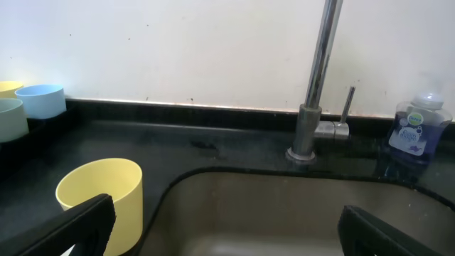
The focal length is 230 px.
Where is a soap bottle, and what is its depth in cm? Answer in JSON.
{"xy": [422, 120], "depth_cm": 41.2}
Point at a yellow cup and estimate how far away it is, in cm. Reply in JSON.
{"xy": [109, 176], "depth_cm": 26.8}
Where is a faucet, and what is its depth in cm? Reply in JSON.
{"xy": [311, 128], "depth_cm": 39.6}
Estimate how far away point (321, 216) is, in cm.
42.4
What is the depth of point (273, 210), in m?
0.425
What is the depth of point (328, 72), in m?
0.470
